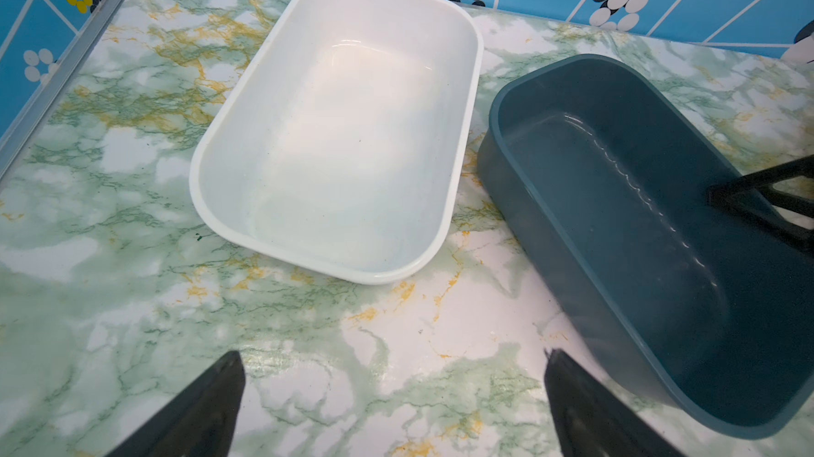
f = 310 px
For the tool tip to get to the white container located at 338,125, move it 4.6 centimetres left, 1.0 centimetres up and 21.9 centimetres forward.
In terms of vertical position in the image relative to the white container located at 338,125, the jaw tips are further down.
